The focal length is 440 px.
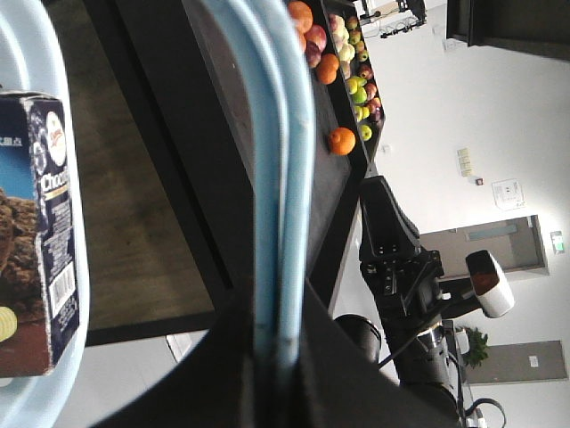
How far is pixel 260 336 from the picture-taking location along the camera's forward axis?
89 mm

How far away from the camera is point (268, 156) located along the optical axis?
0.265 feet

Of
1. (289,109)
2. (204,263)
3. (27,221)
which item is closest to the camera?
(289,109)

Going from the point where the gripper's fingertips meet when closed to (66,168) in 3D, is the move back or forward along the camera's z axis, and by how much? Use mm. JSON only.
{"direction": "forward", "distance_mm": 93}

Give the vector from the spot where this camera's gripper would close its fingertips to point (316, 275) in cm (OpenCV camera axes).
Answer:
(10.8, 17.7, 100.0)

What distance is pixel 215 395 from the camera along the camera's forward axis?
0.067 metres

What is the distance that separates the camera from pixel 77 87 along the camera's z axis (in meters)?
0.753

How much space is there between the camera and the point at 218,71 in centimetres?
83.4

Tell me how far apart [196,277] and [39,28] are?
66.3cm

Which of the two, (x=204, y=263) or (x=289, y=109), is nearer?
(x=289, y=109)

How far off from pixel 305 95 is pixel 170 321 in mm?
887

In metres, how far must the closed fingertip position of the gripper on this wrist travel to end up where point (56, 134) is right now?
0.141

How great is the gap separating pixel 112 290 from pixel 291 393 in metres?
0.915

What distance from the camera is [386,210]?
40.0cm

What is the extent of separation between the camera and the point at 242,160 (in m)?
0.684

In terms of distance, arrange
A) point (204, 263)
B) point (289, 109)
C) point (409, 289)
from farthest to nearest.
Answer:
1. point (204, 263)
2. point (409, 289)
3. point (289, 109)

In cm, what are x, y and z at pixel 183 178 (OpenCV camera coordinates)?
(-15.5, -2.7, 74.9)

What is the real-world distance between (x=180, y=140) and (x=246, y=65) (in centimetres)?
66.1

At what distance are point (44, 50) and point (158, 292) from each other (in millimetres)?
731

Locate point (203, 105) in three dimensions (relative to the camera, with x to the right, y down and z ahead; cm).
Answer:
(-11.0, -13.9, 68.7)

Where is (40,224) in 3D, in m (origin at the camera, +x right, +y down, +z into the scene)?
(-0.099, 0.012, 0.187)

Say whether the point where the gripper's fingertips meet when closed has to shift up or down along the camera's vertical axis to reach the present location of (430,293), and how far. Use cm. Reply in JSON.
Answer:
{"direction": "down", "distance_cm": 5.9}

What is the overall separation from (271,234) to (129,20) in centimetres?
68.2

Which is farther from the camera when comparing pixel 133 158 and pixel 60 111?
pixel 133 158

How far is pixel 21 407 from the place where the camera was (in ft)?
0.670

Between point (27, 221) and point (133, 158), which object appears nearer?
point (27, 221)

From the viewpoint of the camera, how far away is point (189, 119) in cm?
70.4
